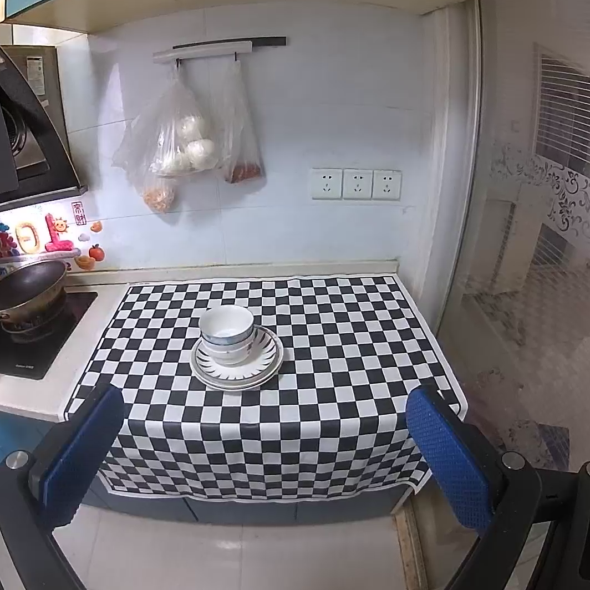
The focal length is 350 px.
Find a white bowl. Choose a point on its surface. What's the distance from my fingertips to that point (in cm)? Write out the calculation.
Where the fingertips would meet: at (265, 383), depth ≈ 12.9 cm
White bowl: at (224, 326), depth ≈ 69.0 cm
Ahead = object depth - fingertip depth = 69.0 - 12.9 = 56.1 cm
Right of the fingertips ≈ -7.8 cm
Down from the fingertips ≈ 4.0 cm
Straight-line distance = sqrt(ahead^2 + right^2 + down^2) = sqrt(56.1^2 + (-7.8)^2 + 4.0^2) = 56.8 cm
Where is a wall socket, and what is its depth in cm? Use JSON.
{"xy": [326, 183], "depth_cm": 91.7}
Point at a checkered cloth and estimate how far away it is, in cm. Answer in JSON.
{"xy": [323, 431], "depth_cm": 61.1}
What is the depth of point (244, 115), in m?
0.781
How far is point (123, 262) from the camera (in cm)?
107.1
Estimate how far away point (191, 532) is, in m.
1.032
